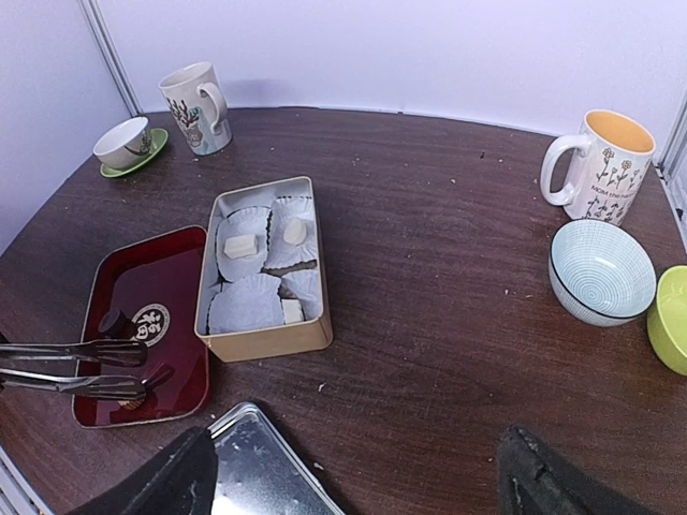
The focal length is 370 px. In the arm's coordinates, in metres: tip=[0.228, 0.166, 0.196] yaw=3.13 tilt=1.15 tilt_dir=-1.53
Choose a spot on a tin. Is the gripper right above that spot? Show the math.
Tin: at (263, 343)
Where the gripper would land: (385, 494)
Gap right in the image ≈ -0.096 m
Gap up in the image ≈ 0.123 m
Image right, in the arm's axes = (cos(yaw), sin(yaw)) = (cos(3.13), sin(3.13)) = (-1.000, 0.012)
Image up, in the arm's axes = (-sin(yaw), cos(yaw)) = (-0.012, -1.000)
Move = gap right * image right + gap up * image up = -0.096 * (-1.000, 0.012) + 0.123 * (-0.012, -1.000) = (0.095, -0.124) m
Target = tip + move = (0.228, 0.166) + (0.095, -0.124) = (0.323, 0.042) m
Length of the move = sqrt(0.095^2 + (-0.124)^2) = 0.156 m
Lined up (within 0.02 m)? 0.156 >= 0.02, so no
